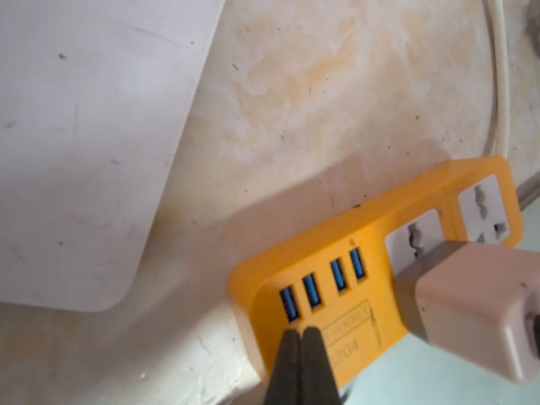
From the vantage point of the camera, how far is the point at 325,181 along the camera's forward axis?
14.4 centimetres

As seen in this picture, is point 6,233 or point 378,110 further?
point 378,110

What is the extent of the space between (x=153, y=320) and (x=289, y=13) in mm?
139

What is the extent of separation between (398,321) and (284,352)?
0.06 metres

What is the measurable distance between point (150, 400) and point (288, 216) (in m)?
0.08

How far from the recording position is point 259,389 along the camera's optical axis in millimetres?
134

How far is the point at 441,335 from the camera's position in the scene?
0.343ft

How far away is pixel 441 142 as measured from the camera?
17.4cm

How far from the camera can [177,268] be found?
121mm

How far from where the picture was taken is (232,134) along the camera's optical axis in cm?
12.8

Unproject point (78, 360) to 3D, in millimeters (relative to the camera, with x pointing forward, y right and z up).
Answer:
(111, -64, -50)

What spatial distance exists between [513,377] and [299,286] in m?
0.07

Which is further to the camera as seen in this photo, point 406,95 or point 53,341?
point 406,95

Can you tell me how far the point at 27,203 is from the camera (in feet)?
0.31

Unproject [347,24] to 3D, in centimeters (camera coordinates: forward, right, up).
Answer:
(14.8, 4.2, 9.0)

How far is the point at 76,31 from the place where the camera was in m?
0.10

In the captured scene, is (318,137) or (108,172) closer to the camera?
(108,172)

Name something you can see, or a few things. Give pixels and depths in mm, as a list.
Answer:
- charger (482,309): 87 mm
